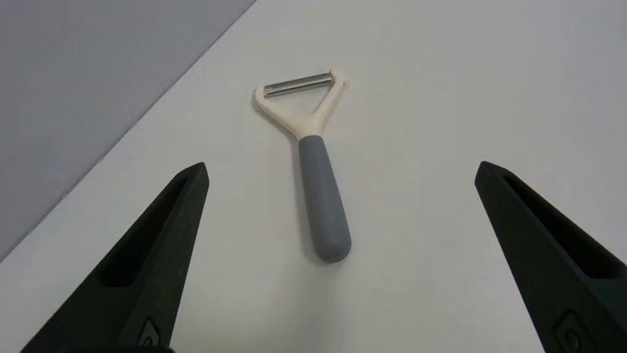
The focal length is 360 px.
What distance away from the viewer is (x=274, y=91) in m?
0.28

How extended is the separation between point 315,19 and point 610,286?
293mm

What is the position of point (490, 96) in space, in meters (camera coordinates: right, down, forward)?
(0.134, -0.061, 0.268)

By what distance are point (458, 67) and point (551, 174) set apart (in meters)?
0.11

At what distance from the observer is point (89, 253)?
0.25 m

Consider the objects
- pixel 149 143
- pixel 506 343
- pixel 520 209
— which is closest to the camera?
pixel 520 209

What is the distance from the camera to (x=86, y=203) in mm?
261

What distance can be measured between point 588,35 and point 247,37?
27.7 centimetres

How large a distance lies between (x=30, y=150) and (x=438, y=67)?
29.0 cm

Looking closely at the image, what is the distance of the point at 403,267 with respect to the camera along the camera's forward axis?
22.7 centimetres

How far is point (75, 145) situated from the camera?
24.8 centimetres

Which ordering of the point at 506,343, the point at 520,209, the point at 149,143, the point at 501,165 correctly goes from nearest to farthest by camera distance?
the point at 520,209 < the point at 506,343 < the point at 501,165 < the point at 149,143

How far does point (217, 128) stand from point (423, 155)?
0.16m

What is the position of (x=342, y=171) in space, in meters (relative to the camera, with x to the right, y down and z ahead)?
(0.021, -0.003, 0.255)

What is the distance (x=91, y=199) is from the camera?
0.26 m

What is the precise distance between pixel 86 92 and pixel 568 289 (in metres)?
0.27

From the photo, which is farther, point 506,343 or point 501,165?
point 501,165

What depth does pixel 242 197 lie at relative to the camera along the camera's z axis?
10.00 inches

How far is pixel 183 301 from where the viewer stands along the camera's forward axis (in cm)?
23.0

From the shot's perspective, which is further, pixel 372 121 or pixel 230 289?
pixel 372 121

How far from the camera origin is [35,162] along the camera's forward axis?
0.23m

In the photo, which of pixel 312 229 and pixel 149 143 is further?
pixel 149 143

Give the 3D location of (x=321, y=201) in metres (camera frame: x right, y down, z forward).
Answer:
(0.005, 0.016, 0.226)
